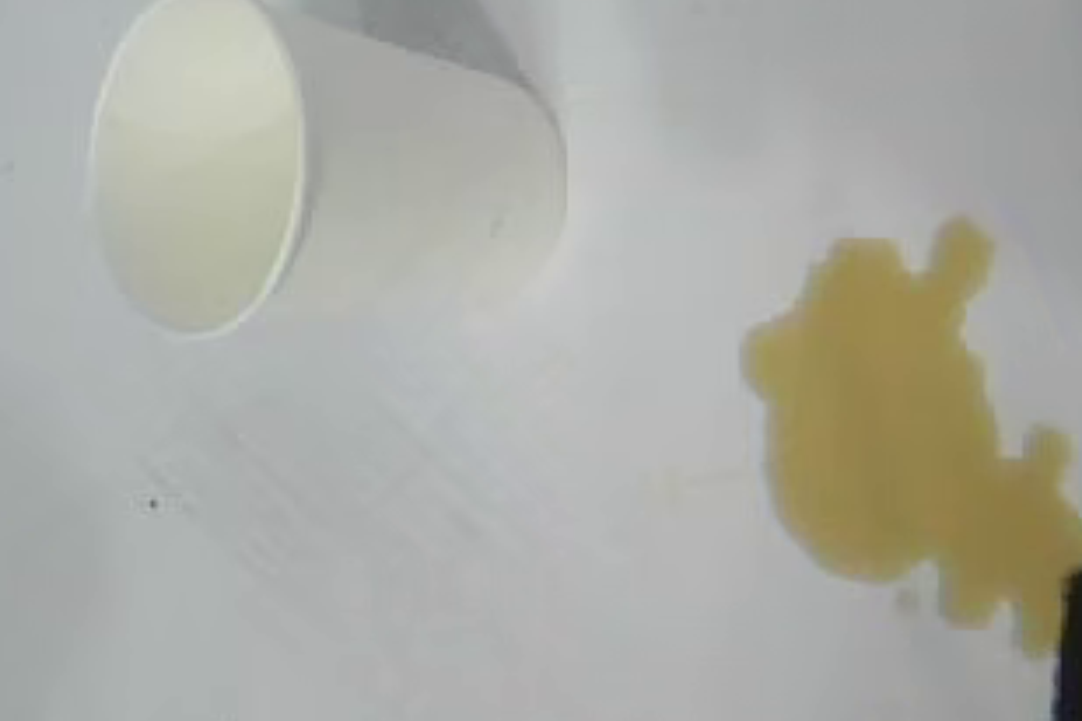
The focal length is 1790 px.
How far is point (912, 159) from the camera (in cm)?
31.2
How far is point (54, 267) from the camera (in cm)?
52.5
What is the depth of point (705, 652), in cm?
33.6
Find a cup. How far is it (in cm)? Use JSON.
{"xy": [393, 180], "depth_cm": 32.9}
